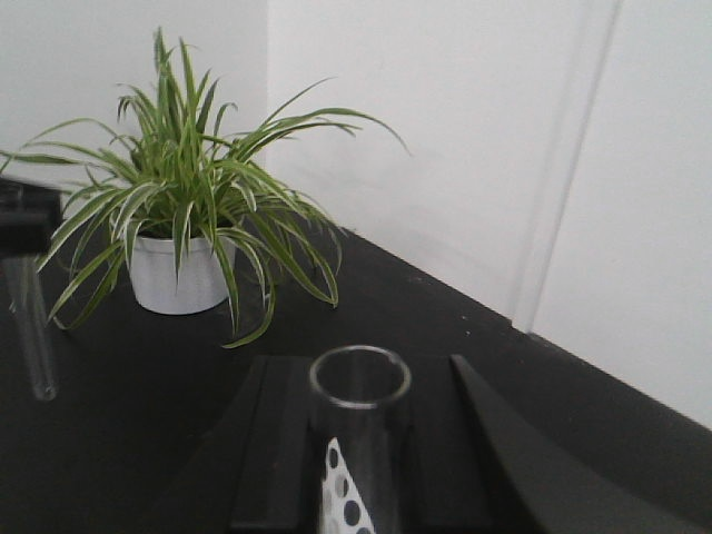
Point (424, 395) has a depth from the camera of 11 cm.
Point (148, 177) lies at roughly 74 cm from the camera.
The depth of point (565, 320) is 78 cm.
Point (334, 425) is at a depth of 10 cm.
